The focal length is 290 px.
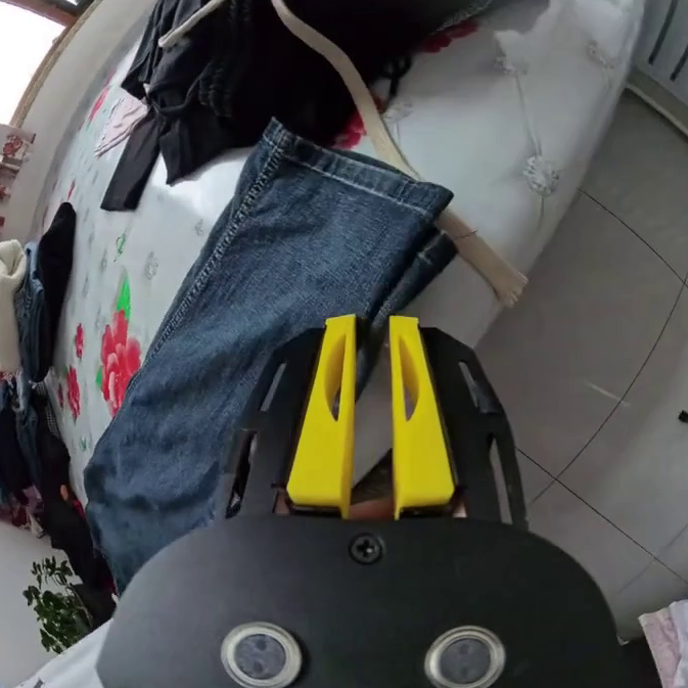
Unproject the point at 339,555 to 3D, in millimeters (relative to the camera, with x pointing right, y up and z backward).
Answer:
(-1, -39, -46)

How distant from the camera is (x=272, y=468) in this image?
0.220 feet

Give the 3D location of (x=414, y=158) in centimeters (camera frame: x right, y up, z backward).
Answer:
(5.2, 13.7, -18.2)

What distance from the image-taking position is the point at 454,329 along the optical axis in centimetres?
18.9

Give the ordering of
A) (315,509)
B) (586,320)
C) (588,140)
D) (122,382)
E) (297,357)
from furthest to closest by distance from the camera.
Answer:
(586,320) → (122,382) → (588,140) → (297,357) → (315,509)

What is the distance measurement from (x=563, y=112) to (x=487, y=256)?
0.14m

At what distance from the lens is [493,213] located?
0.16 metres

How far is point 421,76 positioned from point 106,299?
0.54m

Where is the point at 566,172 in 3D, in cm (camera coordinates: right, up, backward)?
(16.4, 12.5, -14.7)

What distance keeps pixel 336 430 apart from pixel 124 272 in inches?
18.03

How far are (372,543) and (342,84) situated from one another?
0.30 m

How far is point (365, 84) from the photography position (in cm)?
18.8

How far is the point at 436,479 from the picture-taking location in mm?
62

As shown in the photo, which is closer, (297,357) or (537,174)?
(297,357)

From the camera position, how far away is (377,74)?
18.5 centimetres

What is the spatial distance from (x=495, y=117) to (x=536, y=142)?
3.7cm

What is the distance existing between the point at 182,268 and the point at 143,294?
95 mm

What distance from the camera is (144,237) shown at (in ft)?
1.09

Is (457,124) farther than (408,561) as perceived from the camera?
Yes

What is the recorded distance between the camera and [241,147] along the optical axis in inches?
10.01

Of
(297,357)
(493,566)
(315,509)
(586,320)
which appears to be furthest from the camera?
(586,320)

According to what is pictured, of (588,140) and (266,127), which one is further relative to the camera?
(266,127)

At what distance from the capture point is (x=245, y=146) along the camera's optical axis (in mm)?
248
